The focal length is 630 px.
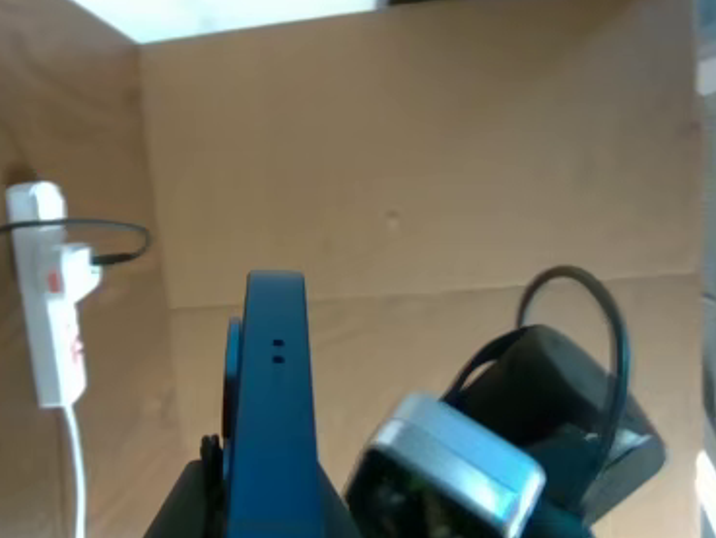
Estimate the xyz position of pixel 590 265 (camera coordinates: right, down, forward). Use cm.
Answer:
(31.5, -0.5, 92.8)

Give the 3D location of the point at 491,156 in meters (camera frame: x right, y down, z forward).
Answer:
(0.181, -0.156, 0.913)

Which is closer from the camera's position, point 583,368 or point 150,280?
point 583,368

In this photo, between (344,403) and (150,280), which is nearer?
(150,280)

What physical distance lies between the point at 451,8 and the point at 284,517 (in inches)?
36.18

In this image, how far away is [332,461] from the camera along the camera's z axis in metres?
0.977

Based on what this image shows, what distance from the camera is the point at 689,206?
912mm

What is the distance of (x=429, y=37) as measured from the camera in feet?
2.937

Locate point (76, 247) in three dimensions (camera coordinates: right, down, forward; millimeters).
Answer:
(-247, -19, 524)

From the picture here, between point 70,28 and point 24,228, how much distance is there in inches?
11.50

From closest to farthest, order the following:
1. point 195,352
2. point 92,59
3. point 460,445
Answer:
point 460,445 < point 92,59 < point 195,352

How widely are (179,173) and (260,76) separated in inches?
7.46

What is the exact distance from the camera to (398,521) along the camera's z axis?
0.586 ft

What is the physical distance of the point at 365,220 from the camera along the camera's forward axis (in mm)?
934

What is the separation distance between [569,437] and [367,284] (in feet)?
2.311

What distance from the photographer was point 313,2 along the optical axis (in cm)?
83.1

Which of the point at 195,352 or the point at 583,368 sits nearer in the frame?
the point at 583,368

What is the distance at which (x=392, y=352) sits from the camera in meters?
0.955

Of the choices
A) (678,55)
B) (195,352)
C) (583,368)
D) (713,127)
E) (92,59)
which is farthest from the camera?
(713,127)

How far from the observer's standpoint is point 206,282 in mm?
958

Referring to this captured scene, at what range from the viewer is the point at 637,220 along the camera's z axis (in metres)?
0.917

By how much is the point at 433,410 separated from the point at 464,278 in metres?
0.777

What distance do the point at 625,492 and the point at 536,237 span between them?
685 millimetres
